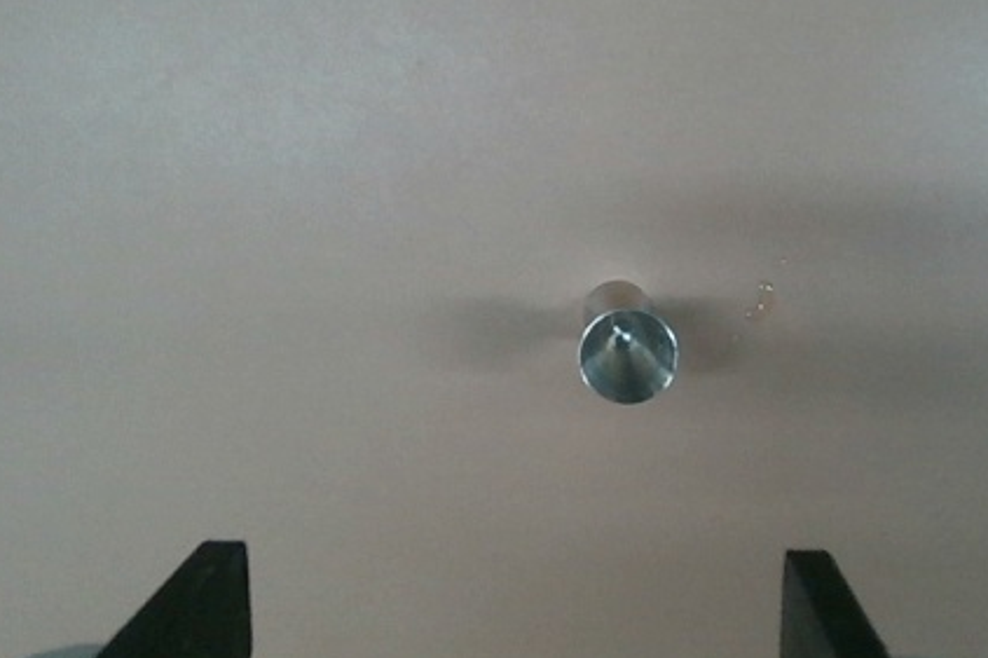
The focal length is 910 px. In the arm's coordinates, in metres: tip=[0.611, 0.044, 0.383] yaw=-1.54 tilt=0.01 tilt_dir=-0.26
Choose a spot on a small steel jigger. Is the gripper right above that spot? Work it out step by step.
Small steel jigger: pixel (628, 350)
Spot straight below the gripper: (556, 302)
Error right in the picture ≈ 0.037 m
Error up in the picture ≈ -0.009 m
Picture right, in the arm's axes = (cos(yaw), sin(yaw)) = (cos(-1.54), sin(-1.54)) = (0.031, -1.000)
Picture up, in the arm's axes = (-sin(yaw), cos(yaw)) = (1.000, 0.031)
Move = error right × picture right + error up × picture up = 0.037 × (0.031, -1.000) + (-0.009) × (1.000, 0.031) = (-0.008, -0.037) m
Target = tip + move = (0.611, 0.044) + (-0.008, -0.037) = (0.603, 0.007) m
Distance to move = √((-0.008)² + (-0.037)²) = 0.038 m
Lined up (within 0.02 m)? 0.038 ≥ 0.02, so no
